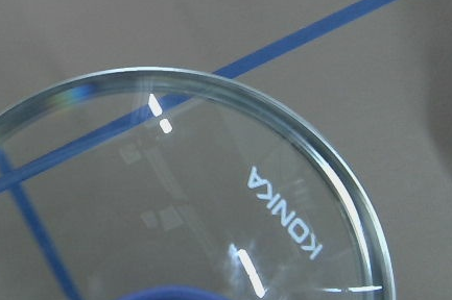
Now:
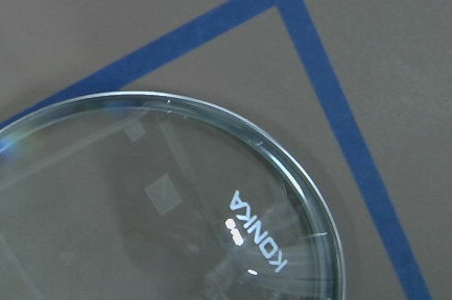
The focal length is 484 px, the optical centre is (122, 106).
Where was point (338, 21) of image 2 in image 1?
[46, 196]
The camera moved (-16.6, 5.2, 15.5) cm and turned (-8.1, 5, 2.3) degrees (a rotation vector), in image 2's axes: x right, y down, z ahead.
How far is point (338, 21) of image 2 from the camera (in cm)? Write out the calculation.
In image 1: (46, 196)
Lens distortion: small
Corrected for the turn = (46, 196) rotated by (8.1, -5, -2.3) degrees = (6, 131)
Shift in x = 6 - 338 = -332 px
Pixels from centre = 6 - 122 = -116 px
Depth = (focal length × move right - pixels from centre × move ahead) / shift = (484 × (-16.6) - (-116) × 15.5) / (-332) = (-8034.4 - (-1798)) / (-332) = -6236.4 / (-332) = 18.8 cm
